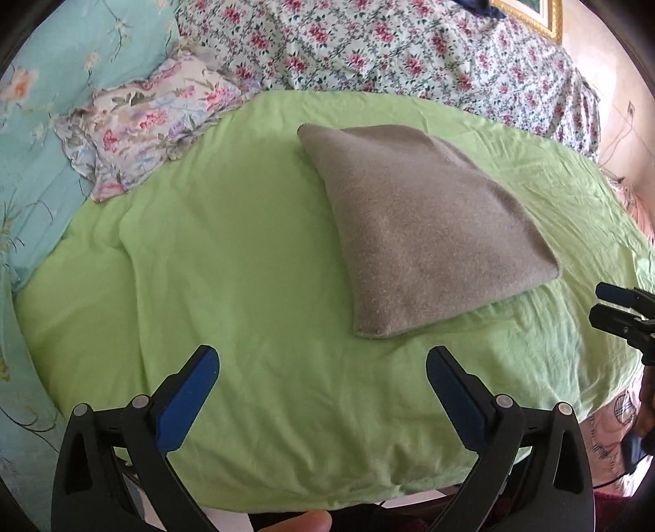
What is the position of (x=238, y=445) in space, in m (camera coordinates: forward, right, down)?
(0.140, -0.058, 0.117)

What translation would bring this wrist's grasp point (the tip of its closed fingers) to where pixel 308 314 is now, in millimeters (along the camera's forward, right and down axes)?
(68, -11, -5)

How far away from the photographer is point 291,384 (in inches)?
6.55

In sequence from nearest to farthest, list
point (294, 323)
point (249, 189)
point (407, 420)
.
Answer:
1. point (407, 420)
2. point (294, 323)
3. point (249, 189)

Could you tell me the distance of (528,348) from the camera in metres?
0.173

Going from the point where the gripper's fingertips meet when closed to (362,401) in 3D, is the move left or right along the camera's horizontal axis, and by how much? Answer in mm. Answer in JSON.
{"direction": "right", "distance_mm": 28}

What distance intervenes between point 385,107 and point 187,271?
0.505m

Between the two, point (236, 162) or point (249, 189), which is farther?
point (236, 162)

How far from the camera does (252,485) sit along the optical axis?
126 millimetres

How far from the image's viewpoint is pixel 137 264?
0.730ft

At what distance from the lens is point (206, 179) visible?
321 millimetres

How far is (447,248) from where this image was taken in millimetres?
186

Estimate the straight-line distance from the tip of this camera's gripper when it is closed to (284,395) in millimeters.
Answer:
63

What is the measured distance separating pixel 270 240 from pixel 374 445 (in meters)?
0.202

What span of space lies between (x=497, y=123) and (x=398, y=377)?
2.412 feet

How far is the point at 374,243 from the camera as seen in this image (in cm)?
18.1

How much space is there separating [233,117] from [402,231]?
45.3 centimetres

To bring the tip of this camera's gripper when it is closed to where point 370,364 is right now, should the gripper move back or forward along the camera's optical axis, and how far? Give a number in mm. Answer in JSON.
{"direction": "forward", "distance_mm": 43}

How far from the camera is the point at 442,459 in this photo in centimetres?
12.9

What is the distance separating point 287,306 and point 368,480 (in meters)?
0.150

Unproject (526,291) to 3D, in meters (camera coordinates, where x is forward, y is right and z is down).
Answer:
(0.211, 0.223, 0.017)

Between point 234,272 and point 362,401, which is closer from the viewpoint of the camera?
point 362,401

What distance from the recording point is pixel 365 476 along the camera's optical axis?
13.4 centimetres

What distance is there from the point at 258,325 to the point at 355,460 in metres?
0.125

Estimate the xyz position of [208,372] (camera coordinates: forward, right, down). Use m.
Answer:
(0.095, -0.049, 0.041)

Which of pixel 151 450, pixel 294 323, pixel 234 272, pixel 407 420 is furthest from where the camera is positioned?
pixel 234 272

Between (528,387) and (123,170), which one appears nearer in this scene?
(528,387)
